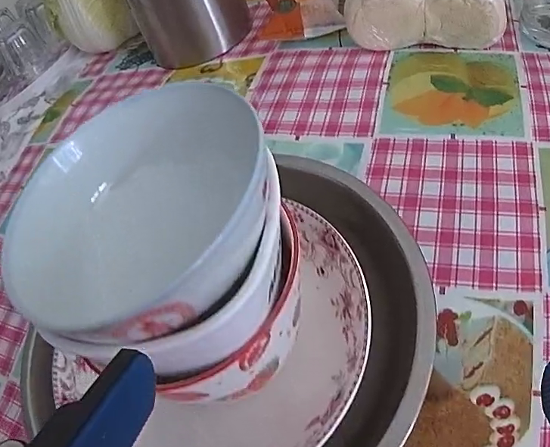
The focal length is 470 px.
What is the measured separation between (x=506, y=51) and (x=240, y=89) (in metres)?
0.254

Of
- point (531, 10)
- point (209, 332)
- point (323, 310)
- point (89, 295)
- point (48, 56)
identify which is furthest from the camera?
point (48, 56)

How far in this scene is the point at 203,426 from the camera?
0.718 feet

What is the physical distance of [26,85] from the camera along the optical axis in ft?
1.949

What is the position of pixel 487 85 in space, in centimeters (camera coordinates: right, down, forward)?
(17.1, -11.3, 34.0)

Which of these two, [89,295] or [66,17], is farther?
[66,17]

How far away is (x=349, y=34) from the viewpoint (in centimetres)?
40.6

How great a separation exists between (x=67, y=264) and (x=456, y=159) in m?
0.261

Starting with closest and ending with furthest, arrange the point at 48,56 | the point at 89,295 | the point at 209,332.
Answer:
the point at 209,332 → the point at 89,295 → the point at 48,56

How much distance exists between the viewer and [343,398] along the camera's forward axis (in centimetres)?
18.4

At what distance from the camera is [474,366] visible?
8.89 inches

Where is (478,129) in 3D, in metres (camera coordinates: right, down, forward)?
(0.151, -0.071, 0.320)

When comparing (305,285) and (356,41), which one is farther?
(356,41)

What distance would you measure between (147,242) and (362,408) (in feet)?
0.357

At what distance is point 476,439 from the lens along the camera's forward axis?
20.2 centimetres

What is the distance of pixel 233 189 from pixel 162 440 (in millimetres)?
138

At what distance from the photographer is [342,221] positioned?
244 mm

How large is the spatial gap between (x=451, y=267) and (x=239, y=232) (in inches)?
6.85

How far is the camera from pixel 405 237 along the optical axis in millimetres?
220

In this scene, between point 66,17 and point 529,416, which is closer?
point 529,416

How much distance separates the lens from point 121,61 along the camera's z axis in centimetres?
55.6

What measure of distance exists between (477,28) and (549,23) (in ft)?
0.229

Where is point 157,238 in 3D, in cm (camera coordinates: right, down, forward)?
(-4.6, 0.6, 17.7)
